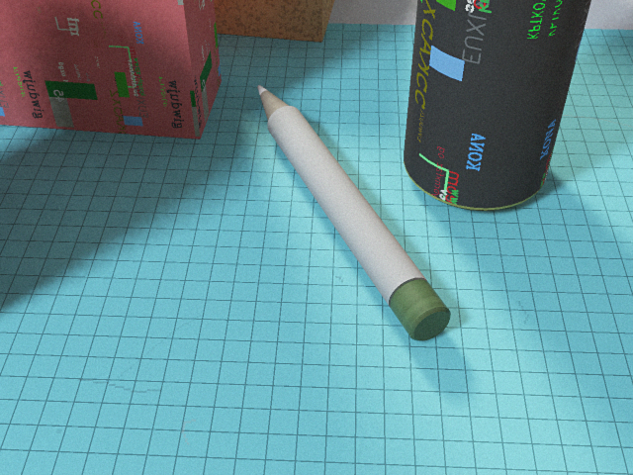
What's the z-distance of the marker at (357,223) from the camera?
a) 68.1 inches
b) 19.6 inches
c) 36.5 inches
d) 10.5 inches
-> d
Estimate how far from the lens the spot at pixel (420,180) is.
a) 11.4 inches
b) 6.4 inches
-> a
Length of the straight line joining the spot at pixel (562,130) and the marker at (357,223)?
a) 1.8 inches
b) 2.8 inches
c) 4.3 inches
d) 6.8 inches
-> c
the depth at the spot at pixel (218,27)?
a) 10.1 inches
b) 14.8 inches
c) 7.0 inches
-> b
Using depth, how far is the spot at pixel (167,433) from the spot at pixel (491,49)?
a) 5.7 inches
b) 9.3 inches
-> a
